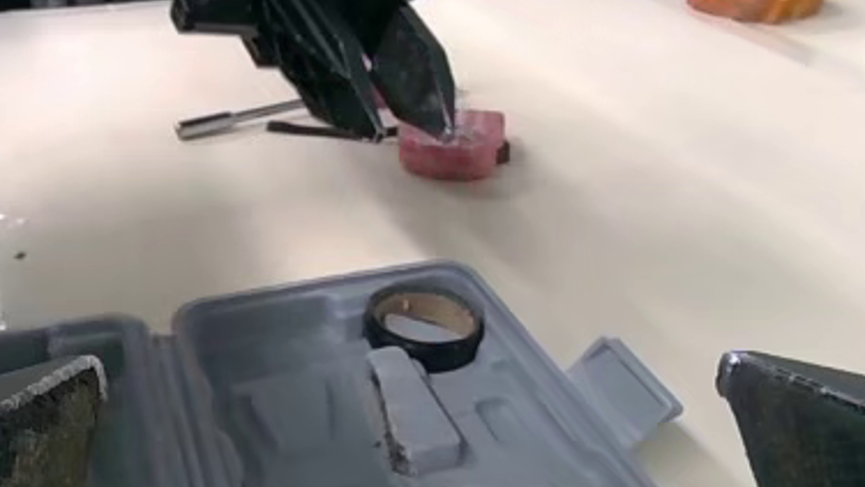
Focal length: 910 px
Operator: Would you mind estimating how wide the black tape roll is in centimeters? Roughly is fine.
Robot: 4
